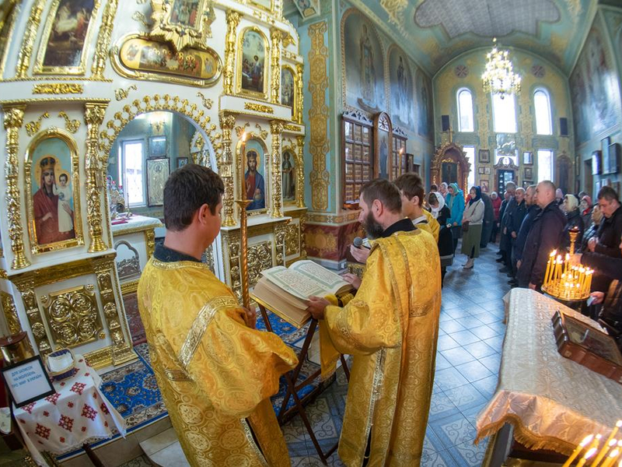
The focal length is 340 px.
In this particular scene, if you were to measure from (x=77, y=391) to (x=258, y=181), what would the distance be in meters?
4.48

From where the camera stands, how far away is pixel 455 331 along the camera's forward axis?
4.83 metres

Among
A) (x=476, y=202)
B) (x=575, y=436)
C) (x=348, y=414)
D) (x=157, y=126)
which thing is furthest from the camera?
(x=157, y=126)

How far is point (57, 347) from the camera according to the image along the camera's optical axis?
12.6 ft

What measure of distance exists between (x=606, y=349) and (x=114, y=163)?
39.0 ft

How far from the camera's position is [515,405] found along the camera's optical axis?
1.45 metres

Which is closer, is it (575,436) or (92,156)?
(575,436)

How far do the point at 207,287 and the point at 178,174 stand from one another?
1.67ft

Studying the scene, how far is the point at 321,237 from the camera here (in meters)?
8.27

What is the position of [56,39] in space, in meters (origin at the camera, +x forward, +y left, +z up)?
(3.59, 2.64, 2.02)

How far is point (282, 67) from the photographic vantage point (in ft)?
23.1

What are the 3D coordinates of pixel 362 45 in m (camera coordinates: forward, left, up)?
(9.11, -1.41, 5.10)

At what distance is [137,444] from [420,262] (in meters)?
2.90

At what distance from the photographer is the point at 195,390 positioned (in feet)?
4.98

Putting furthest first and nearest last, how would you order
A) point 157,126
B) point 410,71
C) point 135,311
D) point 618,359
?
point 410,71 > point 157,126 > point 135,311 > point 618,359

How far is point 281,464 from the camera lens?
1738 mm

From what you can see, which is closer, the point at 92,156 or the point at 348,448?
the point at 348,448

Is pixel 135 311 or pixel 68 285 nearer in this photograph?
pixel 68 285

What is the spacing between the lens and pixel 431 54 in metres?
14.4

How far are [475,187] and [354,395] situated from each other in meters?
8.29

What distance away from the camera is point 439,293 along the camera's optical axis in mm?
2166

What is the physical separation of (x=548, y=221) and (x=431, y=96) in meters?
14.6

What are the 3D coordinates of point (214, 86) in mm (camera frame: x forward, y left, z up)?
(5205, 1475, 2243)
